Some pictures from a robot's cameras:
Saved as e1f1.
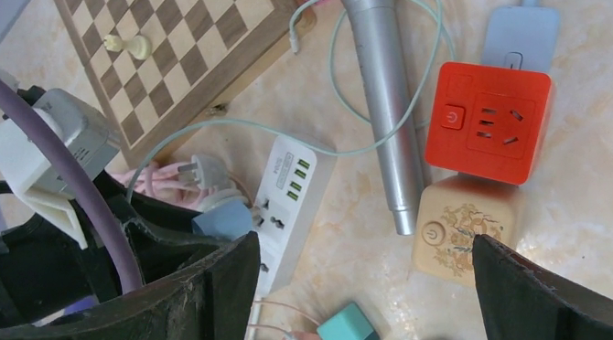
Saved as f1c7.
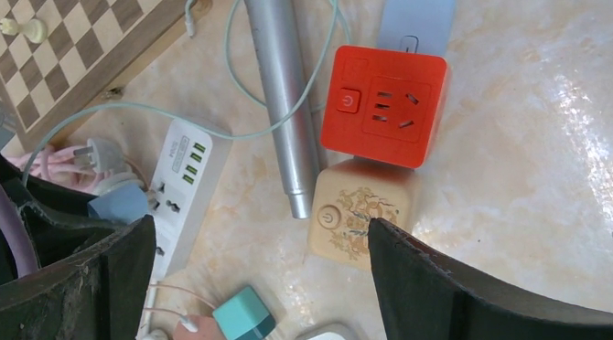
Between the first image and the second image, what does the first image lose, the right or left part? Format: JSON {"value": "right"}
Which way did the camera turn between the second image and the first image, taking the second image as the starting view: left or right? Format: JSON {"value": "left"}
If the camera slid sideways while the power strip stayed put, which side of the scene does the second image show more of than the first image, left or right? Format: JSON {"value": "right"}
